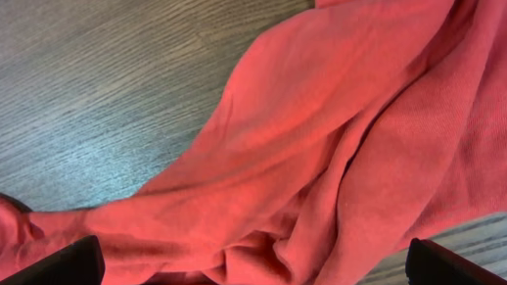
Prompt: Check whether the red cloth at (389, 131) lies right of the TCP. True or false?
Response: true

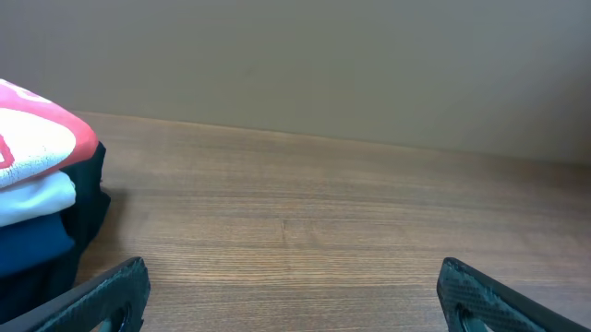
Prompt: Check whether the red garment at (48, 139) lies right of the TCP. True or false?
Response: false

